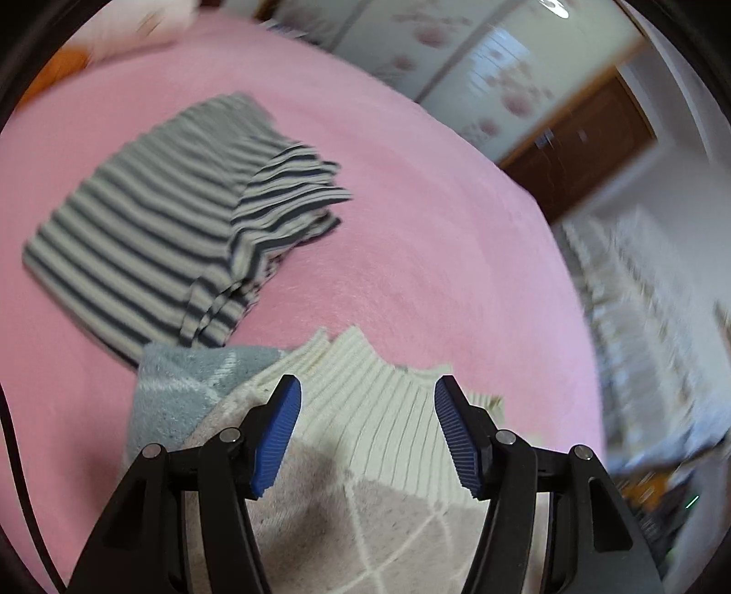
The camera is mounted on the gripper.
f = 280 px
### Tell which is farther away: the point at (420, 493) or the pink fleece bed cover seen at (412, 228).
The pink fleece bed cover seen at (412, 228).

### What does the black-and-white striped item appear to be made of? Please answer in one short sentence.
It appears to be made of fabric.

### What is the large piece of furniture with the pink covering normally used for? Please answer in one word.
Sleeping

### More than 21 centimeters between the camera and the point at (412, 254)? Yes or no?
yes

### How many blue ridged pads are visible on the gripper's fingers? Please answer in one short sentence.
There are two blue ridged pads visible.

